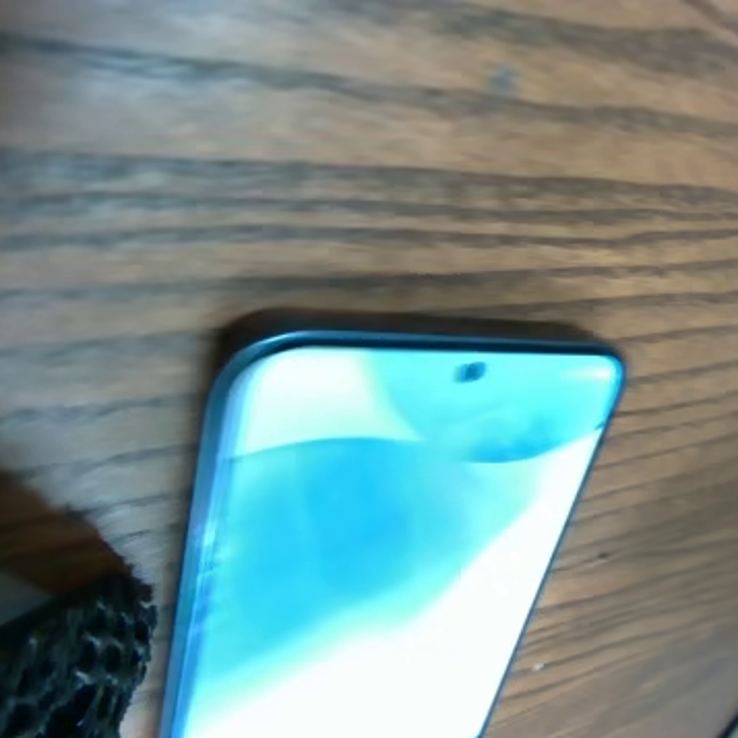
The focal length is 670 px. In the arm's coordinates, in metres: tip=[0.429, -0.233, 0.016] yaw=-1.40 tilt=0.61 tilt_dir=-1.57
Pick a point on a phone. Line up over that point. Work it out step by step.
Phone: pixel (404, 426)
Spot straight below the gripper: (387, 526)
Offset right in the image ~ 0.004 m
Offset up in the image ~ 0.019 m
Image right, in the arm's axes = (cos(yaw), sin(yaw)) = (cos(-1.40), sin(-1.40)) = (0.170, -0.985)
Image up, in the arm's axes = (-sin(yaw), cos(yaw)) = (0.985, 0.170)
Move = offset right * image right + offset up * image up = 0.004 * (0.170, -0.985) + 0.019 * (0.985, 0.170) = (0.019, -0.001) m
New position = tip + move = (0.429, -0.233) + (0.019, -0.001) = (0.448, -0.234) m
Distance to move = sqrt(0.019**2 + (-0.001)**2) = 0.019 m
Lined up already (within 0.02 m)? 0.019 < 0.02, so yes
